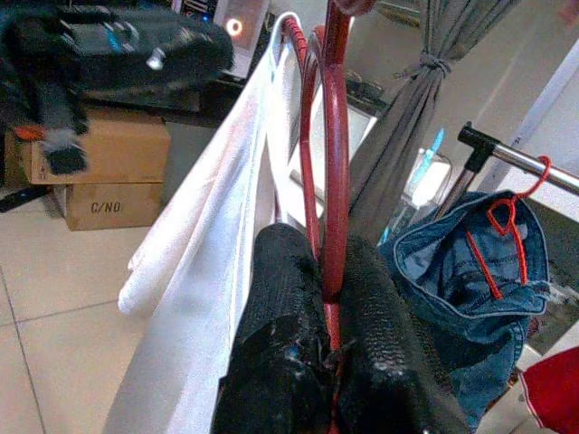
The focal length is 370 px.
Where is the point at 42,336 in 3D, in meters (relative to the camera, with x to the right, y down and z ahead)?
(-0.655, 0.319, 0.944)

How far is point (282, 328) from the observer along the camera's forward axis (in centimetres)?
6.1

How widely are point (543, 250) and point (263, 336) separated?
20.56 inches

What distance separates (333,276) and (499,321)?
0.416 metres

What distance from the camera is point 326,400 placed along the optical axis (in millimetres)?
60

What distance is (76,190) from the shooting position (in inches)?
49.02

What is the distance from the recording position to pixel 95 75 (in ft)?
0.439

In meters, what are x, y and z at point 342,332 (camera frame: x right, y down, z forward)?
(0.009, 0.021, 0.065)

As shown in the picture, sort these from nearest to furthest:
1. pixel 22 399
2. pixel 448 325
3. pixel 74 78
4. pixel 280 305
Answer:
pixel 280 305
pixel 74 78
pixel 448 325
pixel 22 399

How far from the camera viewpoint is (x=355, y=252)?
0.256ft

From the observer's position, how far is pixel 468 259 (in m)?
0.524

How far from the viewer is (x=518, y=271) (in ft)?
1.578

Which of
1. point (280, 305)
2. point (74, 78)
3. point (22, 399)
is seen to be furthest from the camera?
point (22, 399)

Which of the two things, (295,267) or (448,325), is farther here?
(448,325)

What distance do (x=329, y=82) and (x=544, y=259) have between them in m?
0.511

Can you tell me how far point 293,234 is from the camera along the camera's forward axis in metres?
0.086

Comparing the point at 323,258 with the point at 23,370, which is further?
the point at 23,370

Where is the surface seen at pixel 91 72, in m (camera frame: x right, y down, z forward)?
(-0.074, -0.052, 0.133)

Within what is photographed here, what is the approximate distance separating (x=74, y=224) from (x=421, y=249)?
122.4 centimetres

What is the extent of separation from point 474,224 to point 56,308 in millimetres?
1080

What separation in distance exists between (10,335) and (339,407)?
3.813 feet

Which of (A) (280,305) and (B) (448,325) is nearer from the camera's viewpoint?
(A) (280,305)

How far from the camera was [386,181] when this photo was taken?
131.4 cm
